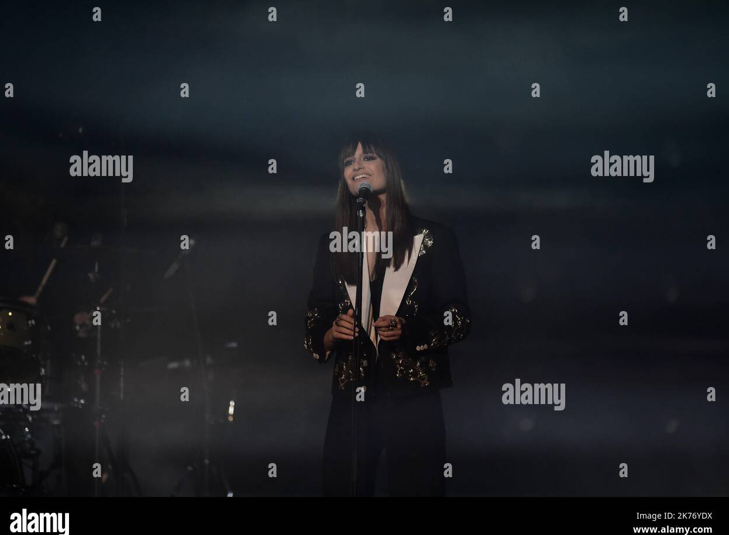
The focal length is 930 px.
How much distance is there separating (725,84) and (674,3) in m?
0.49

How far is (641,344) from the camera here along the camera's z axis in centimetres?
475

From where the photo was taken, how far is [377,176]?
4404 mm

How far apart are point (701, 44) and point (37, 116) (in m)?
3.43

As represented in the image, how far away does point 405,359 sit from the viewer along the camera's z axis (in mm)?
4167

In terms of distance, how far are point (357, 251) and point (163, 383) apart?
1.27 m

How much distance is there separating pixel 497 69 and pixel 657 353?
1.67 m

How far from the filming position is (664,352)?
15.6ft

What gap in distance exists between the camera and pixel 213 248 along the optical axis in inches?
188

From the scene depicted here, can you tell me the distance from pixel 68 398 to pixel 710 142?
3551mm

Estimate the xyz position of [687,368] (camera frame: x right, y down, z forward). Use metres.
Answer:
(1.65, 0.52, 4.76)

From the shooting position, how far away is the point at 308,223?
4.77m

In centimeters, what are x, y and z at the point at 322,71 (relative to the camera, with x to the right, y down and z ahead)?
(-22, -100, 475)

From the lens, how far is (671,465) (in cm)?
472

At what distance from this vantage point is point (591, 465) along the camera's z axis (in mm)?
4700

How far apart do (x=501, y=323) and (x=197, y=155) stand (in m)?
1.79

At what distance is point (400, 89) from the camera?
4738 millimetres

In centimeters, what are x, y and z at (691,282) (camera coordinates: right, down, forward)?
(168, 8, 478)
